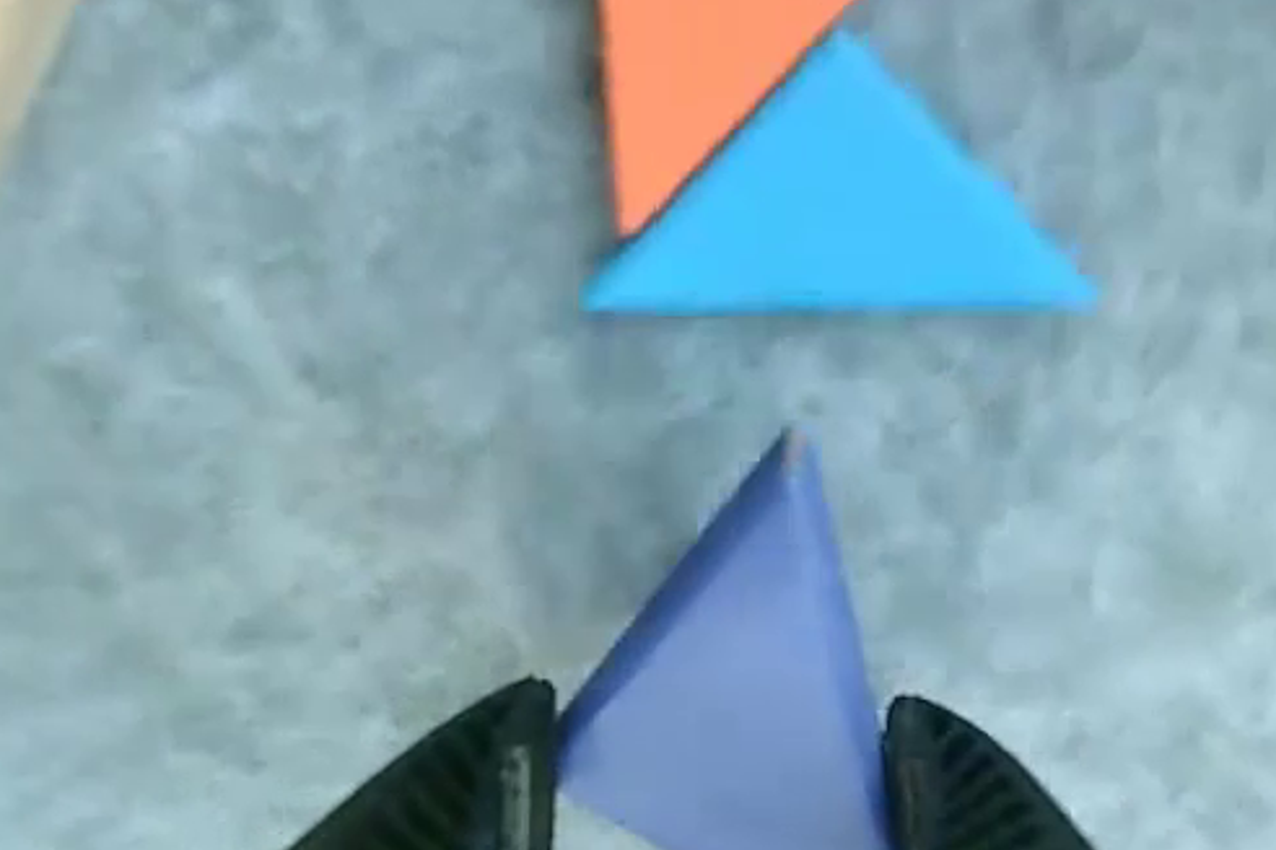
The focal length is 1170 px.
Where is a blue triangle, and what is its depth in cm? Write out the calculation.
Pixel: (838, 206)
Endpoints: (834, 35), (839, 309)
Apparent size = sqrt((839 - 834)**2 + (309 - 35)**2) = 274 px
Actual size ~ 2.4 cm
Distance = focal length * actual size / apparent size = 1170 * 2.4 / 274 = 10.2 cm
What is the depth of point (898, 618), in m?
0.137
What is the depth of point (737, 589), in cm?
11.1
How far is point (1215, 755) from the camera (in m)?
0.143
